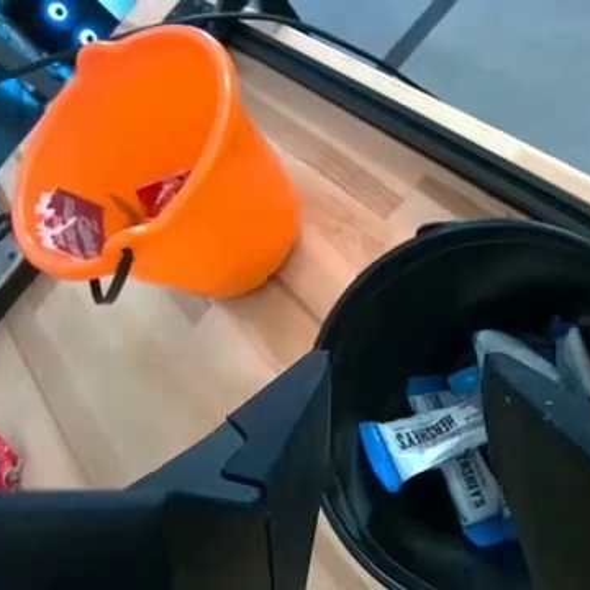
1. Should the operator aim the camera further left or right to frame the orange basket @ (145, 123) in the middle?
A: right B: left
B: left
2. In a selfie-style mirrored version of this photo, is the orange basket @ (145, 123) on the left side?
A: no B: yes
A: no
